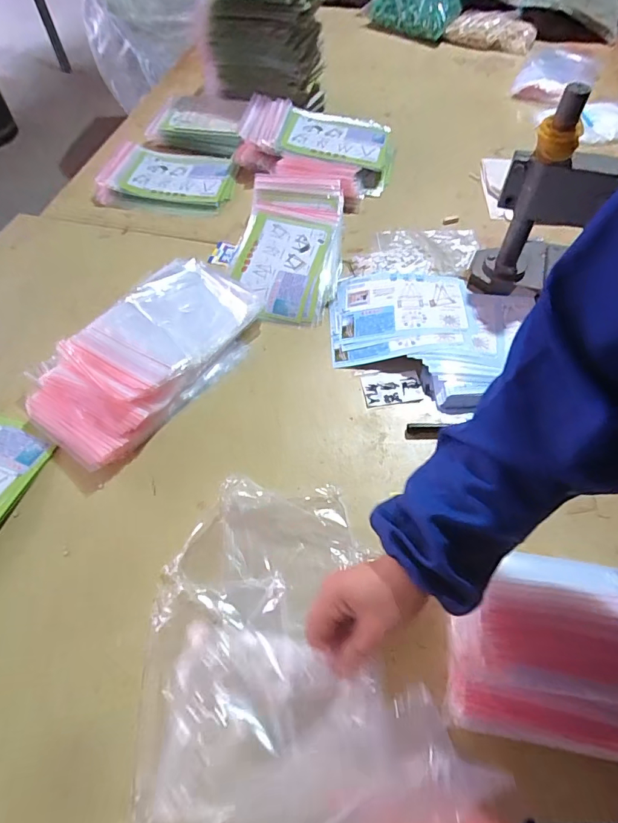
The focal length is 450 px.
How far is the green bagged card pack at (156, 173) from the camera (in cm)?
94.2
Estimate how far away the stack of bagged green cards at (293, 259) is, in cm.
78.9
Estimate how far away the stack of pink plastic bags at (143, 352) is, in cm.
67.7
